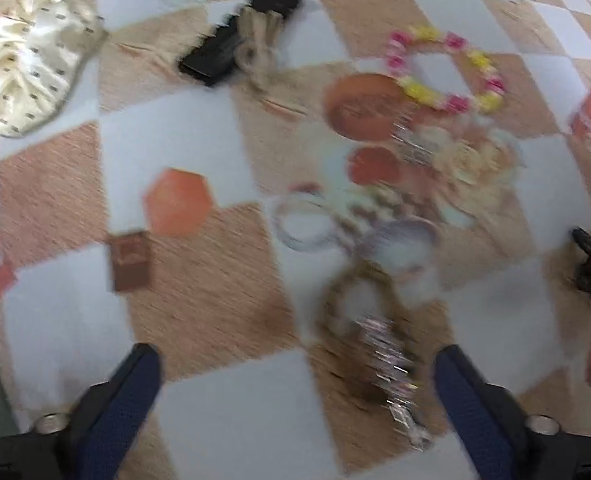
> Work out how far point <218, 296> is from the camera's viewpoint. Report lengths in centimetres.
About 14.7 cm.
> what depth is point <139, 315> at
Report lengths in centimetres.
About 14.2 cm.
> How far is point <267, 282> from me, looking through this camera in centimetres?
About 15.0 cm.
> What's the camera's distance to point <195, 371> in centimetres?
About 13.9 cm.
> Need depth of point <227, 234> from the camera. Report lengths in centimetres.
About 15.3 cm.
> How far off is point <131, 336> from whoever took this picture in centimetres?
About 13.9 cm.
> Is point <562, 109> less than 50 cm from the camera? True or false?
True.
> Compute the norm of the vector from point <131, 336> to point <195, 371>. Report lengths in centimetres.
About 3.0 cm.
